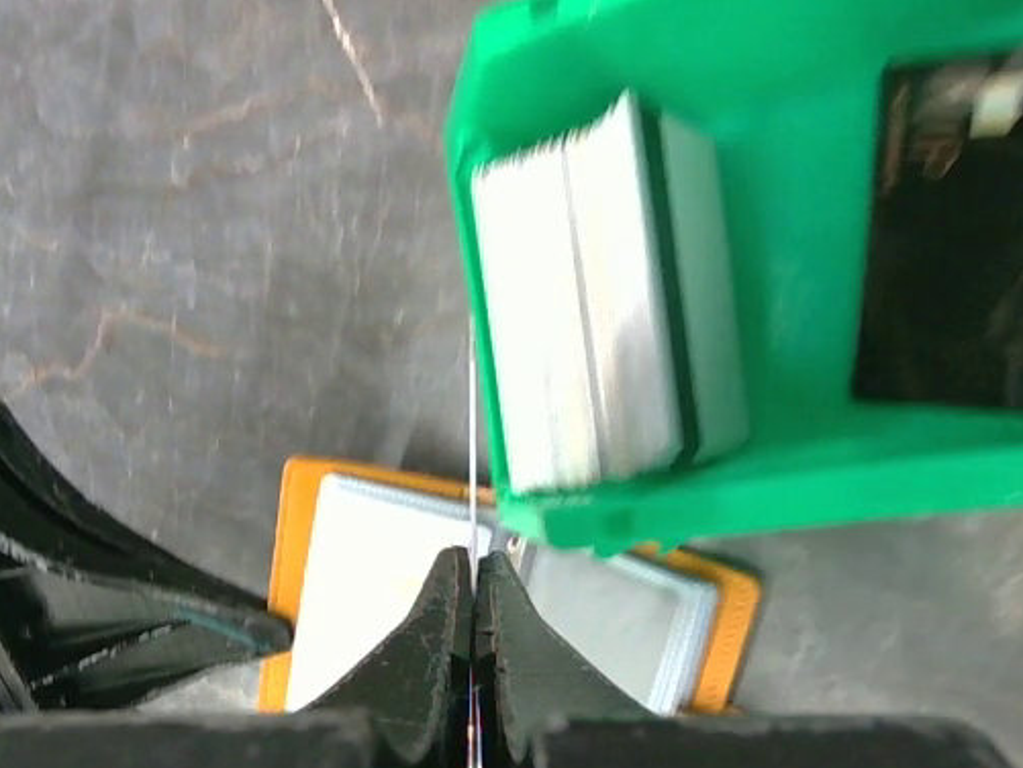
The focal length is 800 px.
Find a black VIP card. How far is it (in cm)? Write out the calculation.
Position in the image: (1003, 166)
Edges: (979, 404), (1014, 53)
Apparent size = √((1014 - 979)² + (404 - 53)²) = 353 px
Real size ≈ 8.4 cm
Depth = focal length · real size / apparent size = 800 · 8.4 / 353 = 19.0 cm
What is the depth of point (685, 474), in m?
0.190
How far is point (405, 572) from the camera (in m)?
0.261
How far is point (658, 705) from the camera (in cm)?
24.4
